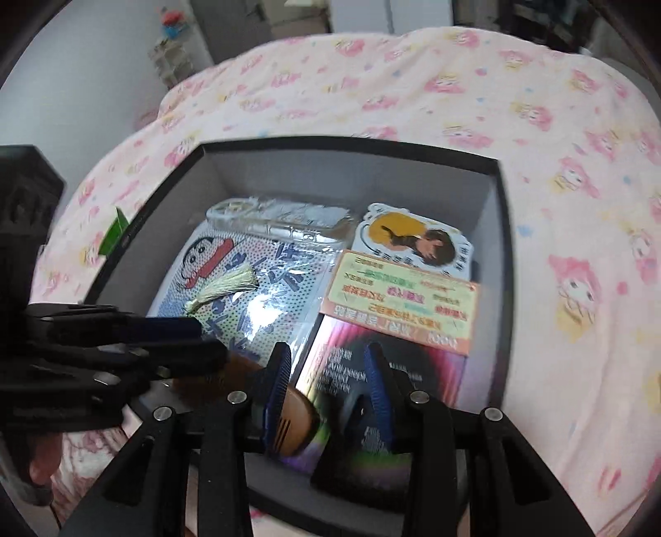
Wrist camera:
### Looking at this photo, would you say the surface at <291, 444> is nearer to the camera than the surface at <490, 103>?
yes

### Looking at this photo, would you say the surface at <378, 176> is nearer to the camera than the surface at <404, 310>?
no

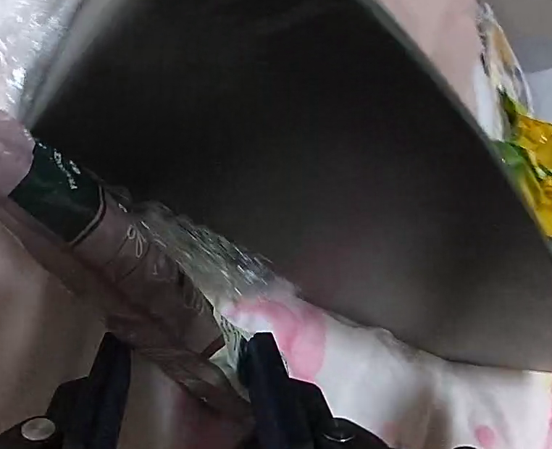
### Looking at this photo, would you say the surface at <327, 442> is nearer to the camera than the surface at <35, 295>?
yes

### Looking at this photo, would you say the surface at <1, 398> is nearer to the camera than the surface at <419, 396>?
yes

